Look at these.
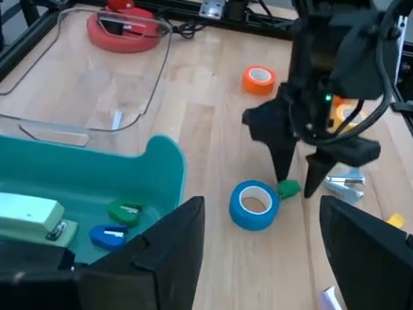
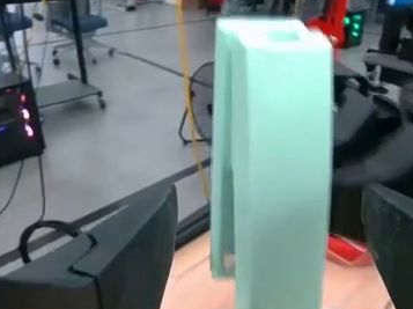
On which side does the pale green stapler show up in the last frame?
Right.
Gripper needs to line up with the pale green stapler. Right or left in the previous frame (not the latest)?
Left.
